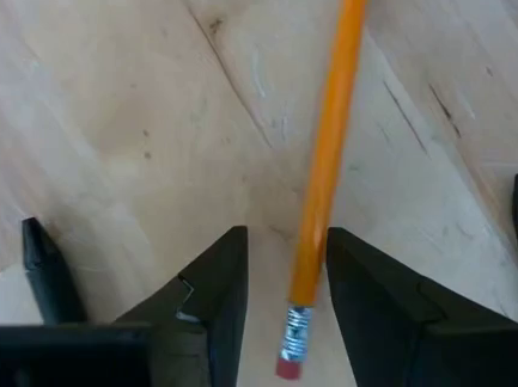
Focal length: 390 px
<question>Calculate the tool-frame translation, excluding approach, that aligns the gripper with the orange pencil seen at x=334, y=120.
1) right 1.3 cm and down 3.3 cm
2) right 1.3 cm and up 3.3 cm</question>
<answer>2</answer>
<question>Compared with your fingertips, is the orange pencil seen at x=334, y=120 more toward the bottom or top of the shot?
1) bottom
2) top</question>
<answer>2</answer>
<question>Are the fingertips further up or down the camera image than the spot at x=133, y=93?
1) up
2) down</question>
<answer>2</answer>
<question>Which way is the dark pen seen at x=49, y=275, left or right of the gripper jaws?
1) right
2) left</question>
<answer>2</answer>
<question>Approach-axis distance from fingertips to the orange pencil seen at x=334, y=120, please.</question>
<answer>1.1 cm</answer>
